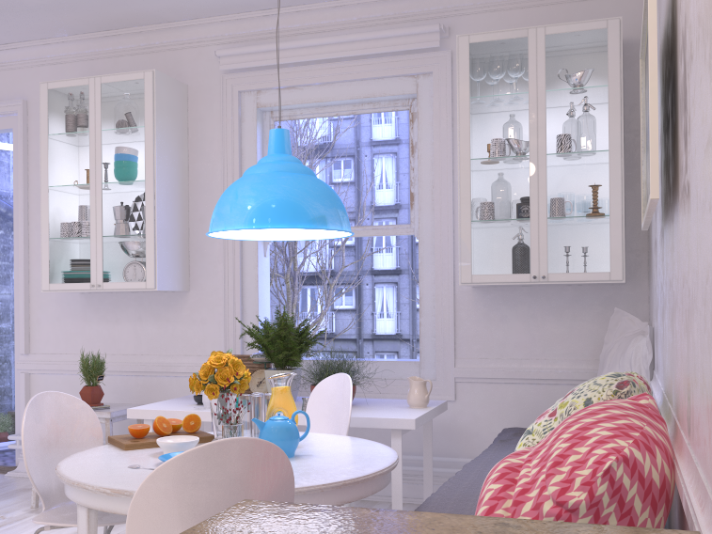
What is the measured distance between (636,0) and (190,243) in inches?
116

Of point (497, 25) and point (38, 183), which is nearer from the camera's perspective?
point (497, 25)

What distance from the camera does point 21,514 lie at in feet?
14.8

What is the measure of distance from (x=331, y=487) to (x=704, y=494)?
3.86 ft

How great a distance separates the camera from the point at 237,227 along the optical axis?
2.97 meters

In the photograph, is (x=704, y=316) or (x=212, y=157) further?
(x=212, y=157)

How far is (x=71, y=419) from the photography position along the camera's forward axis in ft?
9.94

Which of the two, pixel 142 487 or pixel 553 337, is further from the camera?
pixel 553 337

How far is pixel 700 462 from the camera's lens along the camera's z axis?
157cm

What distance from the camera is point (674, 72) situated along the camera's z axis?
87.1 inches

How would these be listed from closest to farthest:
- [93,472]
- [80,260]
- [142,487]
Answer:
[142,487] < [93,472] < [80,260]

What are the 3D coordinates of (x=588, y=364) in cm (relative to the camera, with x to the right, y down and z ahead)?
(126, 53, 452)

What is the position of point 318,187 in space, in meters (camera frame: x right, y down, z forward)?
(-0.14, -0.29, 3.07)

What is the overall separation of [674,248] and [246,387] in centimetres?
158

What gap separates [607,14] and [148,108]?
8.68ft

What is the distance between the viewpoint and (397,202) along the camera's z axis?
5041 millimetres

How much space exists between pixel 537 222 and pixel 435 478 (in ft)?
5.21

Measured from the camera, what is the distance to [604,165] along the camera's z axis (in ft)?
13.7

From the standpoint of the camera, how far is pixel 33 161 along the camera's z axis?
567 cm

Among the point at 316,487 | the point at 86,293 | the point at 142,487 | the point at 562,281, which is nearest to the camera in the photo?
the point at 142,487

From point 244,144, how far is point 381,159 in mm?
875

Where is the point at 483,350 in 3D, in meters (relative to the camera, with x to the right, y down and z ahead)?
(0.72, 0.47, 4.70)

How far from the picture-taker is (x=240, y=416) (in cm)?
303
